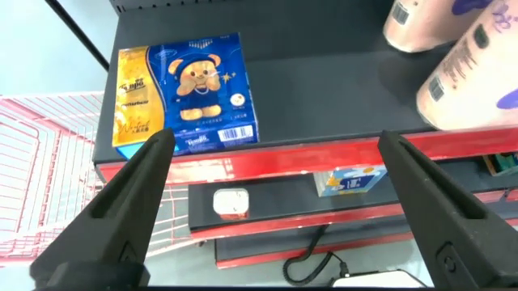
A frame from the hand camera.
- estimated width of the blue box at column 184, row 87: 15 centimeters
